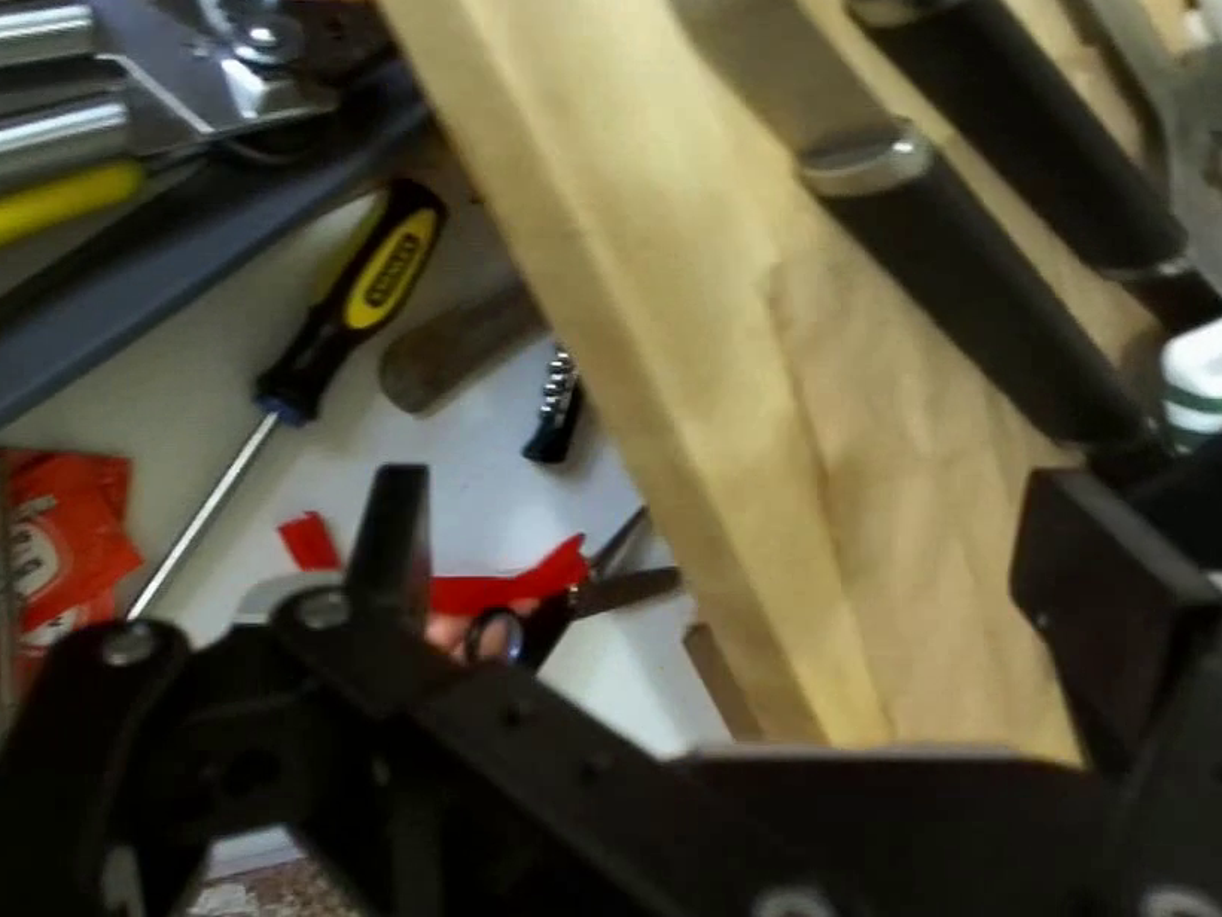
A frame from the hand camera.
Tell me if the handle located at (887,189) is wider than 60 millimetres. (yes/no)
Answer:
no
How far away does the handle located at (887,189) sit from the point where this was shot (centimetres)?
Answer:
approx. 23.4 centimetres
